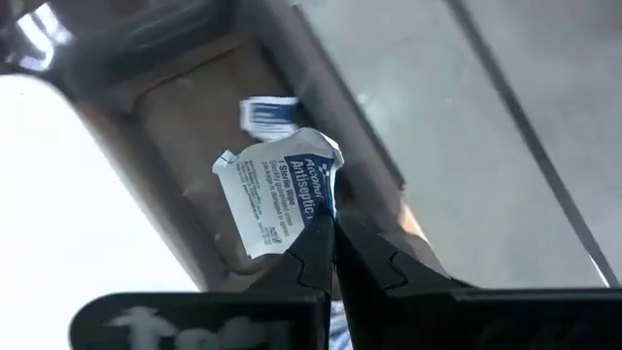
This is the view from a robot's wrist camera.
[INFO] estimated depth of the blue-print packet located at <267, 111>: 271 millimeters.
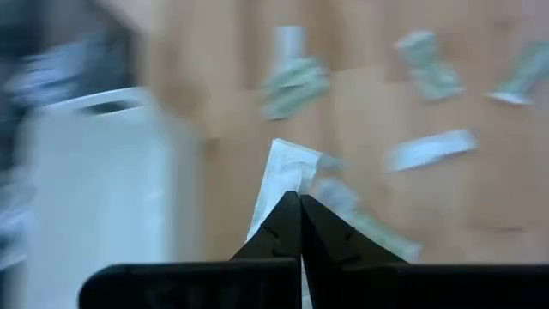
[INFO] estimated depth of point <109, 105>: 247 millimeters.
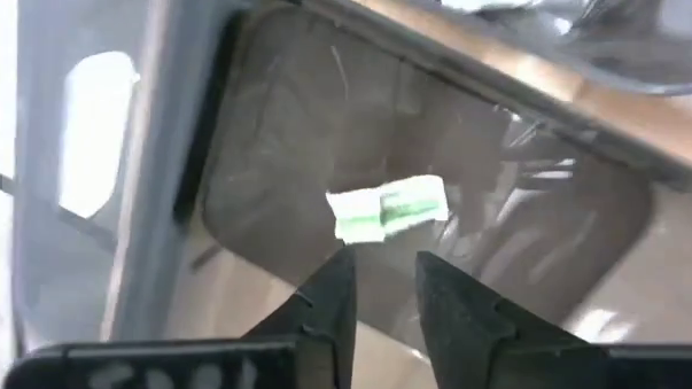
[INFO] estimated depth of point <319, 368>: 50 millimeters.
